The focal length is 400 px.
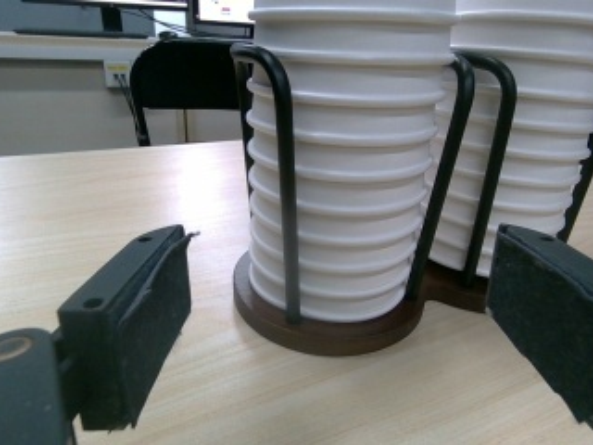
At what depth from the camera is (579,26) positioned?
175mm

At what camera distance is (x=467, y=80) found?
6.64 inches

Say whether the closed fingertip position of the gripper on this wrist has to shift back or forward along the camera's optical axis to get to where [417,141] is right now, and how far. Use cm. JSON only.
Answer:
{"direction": "forward", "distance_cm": 4.8}

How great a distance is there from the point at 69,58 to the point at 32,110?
21.1cm

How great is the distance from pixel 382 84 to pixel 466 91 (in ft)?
0.153

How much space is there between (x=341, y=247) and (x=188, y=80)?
0.922m

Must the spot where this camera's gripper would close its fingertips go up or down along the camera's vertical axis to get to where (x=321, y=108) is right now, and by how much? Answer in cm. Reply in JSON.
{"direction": "up", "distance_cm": 5.0}

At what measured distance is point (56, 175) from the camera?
0.387 m

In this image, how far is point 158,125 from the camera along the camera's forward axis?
1.495 metres

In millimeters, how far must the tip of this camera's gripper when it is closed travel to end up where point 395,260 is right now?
82

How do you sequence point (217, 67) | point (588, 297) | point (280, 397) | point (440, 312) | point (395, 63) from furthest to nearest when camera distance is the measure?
point (217, 67) → point (440, 312) → point (280, 397) → point (395, 63) → point (588, 297)

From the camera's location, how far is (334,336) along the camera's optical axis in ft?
0.609

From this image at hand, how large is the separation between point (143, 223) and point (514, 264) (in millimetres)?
269

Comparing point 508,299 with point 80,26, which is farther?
point 80,26

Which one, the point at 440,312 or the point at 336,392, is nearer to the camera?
the point at 336,392

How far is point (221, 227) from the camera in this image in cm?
30.5

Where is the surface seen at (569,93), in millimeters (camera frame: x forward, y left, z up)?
(181, -125, 59)

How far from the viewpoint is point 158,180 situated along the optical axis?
385mm

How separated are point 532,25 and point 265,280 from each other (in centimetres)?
17.0

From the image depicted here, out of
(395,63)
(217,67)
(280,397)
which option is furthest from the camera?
(217,67)

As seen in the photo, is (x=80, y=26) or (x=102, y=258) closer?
(x=102, y=258)

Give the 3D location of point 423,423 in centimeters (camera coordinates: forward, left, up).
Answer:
(15.7, -5.0, -7.9)

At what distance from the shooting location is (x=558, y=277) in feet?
0.251

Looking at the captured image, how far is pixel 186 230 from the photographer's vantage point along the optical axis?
0.296 metres

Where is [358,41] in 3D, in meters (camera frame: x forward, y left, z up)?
(0.139, -0.021, 0.062)

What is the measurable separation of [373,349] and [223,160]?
32.2cm

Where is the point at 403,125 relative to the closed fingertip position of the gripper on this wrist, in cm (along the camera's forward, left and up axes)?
(4.1, -3.1, 4.5)
